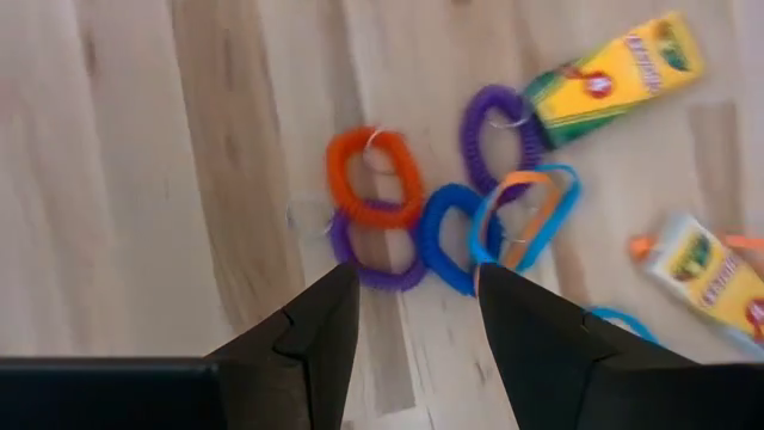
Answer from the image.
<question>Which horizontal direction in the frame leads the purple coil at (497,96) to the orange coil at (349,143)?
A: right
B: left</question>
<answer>B</answer>
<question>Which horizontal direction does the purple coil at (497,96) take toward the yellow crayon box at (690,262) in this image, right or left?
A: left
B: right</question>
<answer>B</answer>
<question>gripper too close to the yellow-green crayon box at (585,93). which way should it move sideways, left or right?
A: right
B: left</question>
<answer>B</answer>
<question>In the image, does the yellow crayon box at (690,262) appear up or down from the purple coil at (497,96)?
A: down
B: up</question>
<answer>A</answer>
